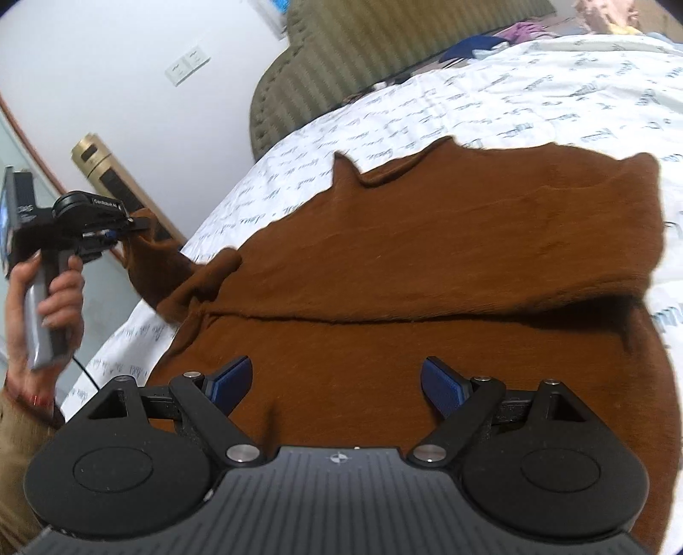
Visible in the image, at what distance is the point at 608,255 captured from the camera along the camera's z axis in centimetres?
12.8

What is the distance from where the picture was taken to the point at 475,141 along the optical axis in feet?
1.00

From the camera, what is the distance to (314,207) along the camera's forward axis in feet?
1.25

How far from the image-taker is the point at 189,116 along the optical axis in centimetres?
102.2

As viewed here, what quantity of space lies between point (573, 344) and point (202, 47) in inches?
55.01

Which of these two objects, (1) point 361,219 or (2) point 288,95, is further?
(2) point 288,95

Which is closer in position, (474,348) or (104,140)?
(474,348)

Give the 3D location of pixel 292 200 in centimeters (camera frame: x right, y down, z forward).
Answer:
(-6.6, -12.5, 44.9)

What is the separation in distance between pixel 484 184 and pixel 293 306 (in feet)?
0.62

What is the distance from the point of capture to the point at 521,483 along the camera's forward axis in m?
0.04

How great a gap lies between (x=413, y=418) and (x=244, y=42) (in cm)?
136.7

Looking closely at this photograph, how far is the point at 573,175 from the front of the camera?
18.4cm

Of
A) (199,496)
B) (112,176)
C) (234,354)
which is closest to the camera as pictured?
(199,496)

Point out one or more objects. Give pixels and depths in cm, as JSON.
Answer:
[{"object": "olive padded headboard", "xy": [384, 51], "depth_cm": 106.3}, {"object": "gold tower fan", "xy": [111, 179], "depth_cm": 84.5}, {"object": "brown knit sweater", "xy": [427, 265], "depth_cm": 20.1}]

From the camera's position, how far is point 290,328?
0.24 metres

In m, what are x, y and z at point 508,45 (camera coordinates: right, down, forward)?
(0.572, -0.807, 0.718)

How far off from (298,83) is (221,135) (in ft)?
1.20

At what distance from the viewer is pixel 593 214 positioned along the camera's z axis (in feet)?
0.50
